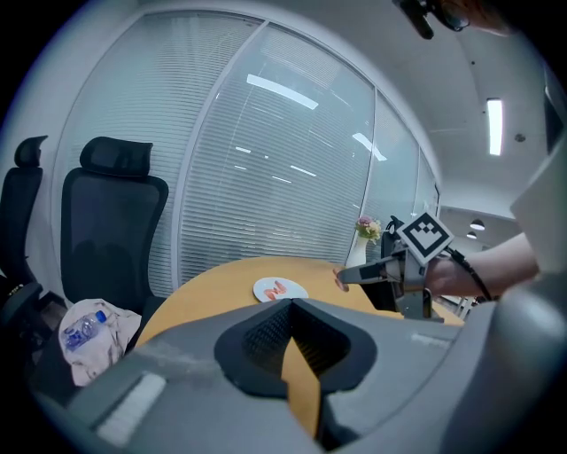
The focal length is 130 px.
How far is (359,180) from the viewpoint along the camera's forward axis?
0.84 meters

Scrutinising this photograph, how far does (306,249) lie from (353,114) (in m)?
1.01

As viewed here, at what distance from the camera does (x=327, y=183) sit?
0.76 m

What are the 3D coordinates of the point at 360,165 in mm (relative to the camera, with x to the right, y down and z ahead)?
(526, -447, 823)

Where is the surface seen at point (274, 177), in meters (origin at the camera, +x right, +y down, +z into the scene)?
(-0.058, -0.255, 0.644)

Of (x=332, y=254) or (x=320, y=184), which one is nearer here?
(x=320, y=184)

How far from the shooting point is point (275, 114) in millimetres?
573

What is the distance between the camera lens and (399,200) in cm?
110.6

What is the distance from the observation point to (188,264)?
56.8cm

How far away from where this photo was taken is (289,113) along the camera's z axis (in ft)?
1.95

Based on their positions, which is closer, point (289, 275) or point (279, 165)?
point (289, 275)

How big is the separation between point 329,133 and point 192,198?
32.95 inches

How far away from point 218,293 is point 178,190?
47.1cm

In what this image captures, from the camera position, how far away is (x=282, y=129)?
60.3cm

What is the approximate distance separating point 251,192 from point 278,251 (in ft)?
1.12

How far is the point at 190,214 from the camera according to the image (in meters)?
0.54

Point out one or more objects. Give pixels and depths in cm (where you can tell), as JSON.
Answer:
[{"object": "clear plastic bottle", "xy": [81, 325]}, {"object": "black office chair", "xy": [111, 222]}, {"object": "crumpled pale cloth", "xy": [92, 349]}, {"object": "plate", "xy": [266, 292], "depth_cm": 33.1}]

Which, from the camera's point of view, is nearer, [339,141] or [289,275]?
[289,275]
